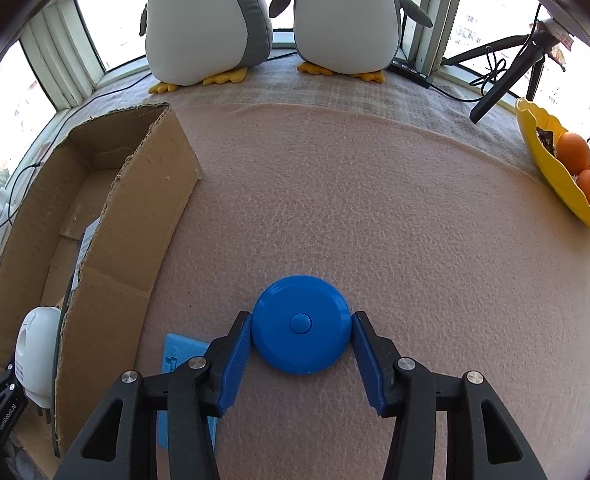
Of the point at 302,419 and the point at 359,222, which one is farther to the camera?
the point at 359,222

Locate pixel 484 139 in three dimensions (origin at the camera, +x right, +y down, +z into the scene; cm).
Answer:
(21.1, -11.8, 18.9)

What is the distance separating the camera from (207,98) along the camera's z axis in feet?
0.741

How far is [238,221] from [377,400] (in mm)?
126

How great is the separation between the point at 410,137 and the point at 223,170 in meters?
0.160

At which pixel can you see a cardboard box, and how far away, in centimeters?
[118, 234], 9.2 centimeters

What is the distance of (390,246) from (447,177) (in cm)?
9.0

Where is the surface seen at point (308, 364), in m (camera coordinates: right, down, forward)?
(0.006, 0.058, 0.100)

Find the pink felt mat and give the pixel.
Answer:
[378, 203]

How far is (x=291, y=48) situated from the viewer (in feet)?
0.909

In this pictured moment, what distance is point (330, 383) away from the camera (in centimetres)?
10.7

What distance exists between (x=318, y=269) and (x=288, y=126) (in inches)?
5.05

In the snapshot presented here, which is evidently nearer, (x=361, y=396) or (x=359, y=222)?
(x=361, y=396)

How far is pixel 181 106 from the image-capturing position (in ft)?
0.731

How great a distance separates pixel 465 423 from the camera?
0.041 meters

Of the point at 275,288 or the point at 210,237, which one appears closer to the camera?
the point at 275,288

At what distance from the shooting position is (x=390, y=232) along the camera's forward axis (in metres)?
0.142

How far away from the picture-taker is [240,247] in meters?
0.142

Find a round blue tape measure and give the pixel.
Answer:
[300,329]

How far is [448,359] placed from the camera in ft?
0.346
